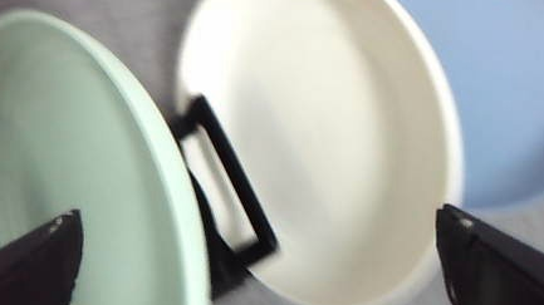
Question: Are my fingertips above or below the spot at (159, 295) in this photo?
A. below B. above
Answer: B

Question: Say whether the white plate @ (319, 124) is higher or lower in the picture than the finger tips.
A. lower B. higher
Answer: B

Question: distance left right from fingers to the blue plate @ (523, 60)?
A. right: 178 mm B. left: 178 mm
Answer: A

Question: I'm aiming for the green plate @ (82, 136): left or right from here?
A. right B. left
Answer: B

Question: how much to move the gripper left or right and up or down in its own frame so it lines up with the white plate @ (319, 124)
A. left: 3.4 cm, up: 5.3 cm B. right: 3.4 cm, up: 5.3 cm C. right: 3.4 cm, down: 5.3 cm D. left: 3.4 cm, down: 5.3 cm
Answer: C

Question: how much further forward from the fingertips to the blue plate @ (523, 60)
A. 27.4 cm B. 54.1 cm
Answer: A

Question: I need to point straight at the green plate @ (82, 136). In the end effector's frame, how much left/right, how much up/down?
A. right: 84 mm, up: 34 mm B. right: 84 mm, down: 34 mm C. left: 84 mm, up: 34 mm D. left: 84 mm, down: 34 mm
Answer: D

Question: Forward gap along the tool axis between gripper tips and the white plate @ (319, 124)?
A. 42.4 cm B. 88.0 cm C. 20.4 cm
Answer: C

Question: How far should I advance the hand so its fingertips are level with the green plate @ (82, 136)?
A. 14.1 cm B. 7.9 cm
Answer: A

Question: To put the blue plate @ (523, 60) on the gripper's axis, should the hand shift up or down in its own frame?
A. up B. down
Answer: B

